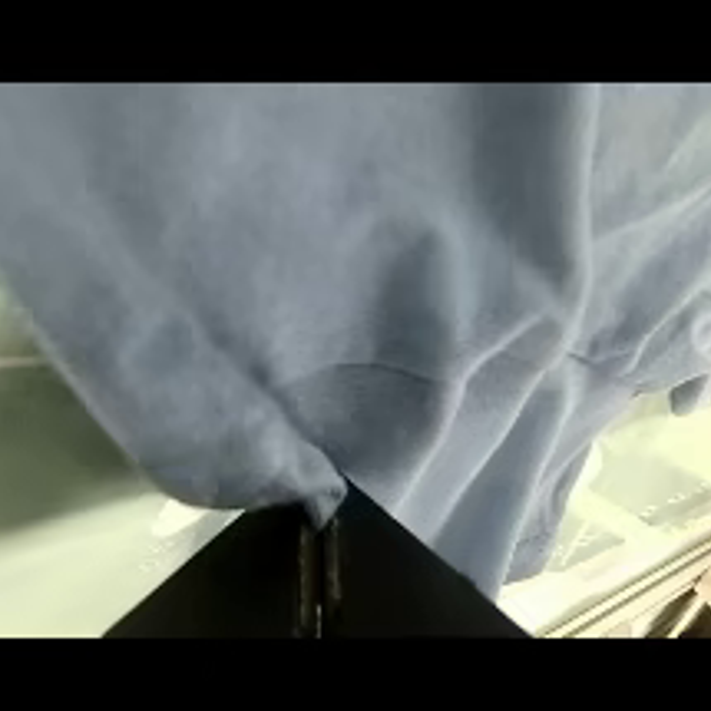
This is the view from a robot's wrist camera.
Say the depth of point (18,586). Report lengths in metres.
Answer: 0.139 metres.
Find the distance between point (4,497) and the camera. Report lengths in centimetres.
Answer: 12.5 centimetres.
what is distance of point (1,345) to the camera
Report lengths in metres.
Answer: 0.110 metres.
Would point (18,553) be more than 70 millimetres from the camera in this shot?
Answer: Yes.
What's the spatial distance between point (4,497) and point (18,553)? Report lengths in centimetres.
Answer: 1.4 centimetres.
